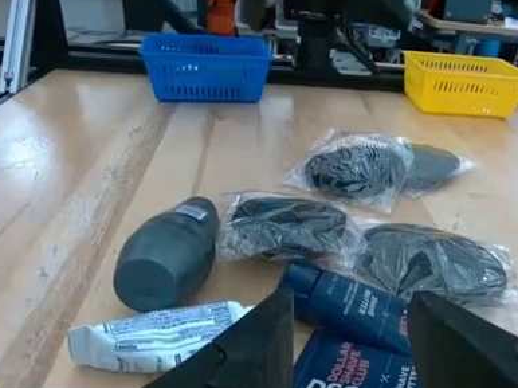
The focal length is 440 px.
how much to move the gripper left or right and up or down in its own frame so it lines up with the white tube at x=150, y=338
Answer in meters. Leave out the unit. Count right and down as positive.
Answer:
(-0.081, 0.059)
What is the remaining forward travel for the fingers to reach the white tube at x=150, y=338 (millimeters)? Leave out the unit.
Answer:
73
